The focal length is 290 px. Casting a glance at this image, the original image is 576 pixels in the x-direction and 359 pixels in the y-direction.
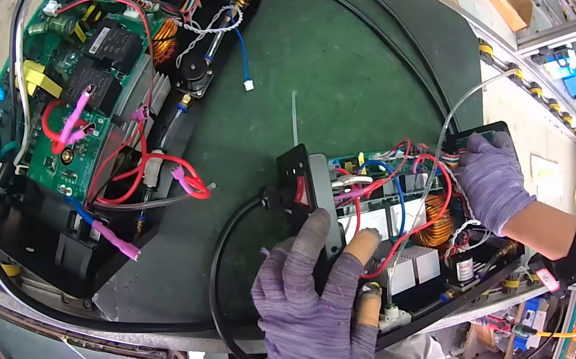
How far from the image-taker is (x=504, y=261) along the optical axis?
0.295 metres

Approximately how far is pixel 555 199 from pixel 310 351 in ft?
3.452

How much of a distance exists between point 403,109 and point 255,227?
26.6cm

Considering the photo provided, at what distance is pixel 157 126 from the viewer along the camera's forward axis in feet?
0.872

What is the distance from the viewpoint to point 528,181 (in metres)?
0.616

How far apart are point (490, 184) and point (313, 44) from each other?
283 mm

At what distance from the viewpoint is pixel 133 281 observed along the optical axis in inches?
11.08

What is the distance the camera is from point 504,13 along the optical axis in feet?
1.625

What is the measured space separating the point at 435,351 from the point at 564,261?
0.312 metres

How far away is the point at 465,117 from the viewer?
1.402 feet

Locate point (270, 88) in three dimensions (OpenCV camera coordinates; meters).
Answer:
(-0.023, -0.108, 0.332)

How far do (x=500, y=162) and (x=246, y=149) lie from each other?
0.297 meters

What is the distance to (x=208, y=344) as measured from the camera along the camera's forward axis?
30.8 cm

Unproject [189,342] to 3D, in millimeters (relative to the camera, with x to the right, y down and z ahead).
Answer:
(-130, 198, 301)

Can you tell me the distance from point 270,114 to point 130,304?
0.280 meters

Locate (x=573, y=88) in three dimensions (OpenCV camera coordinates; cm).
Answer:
(109.4, -37.9, 66.3)

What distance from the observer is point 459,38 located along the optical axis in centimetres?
44.2

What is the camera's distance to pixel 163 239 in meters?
0.299
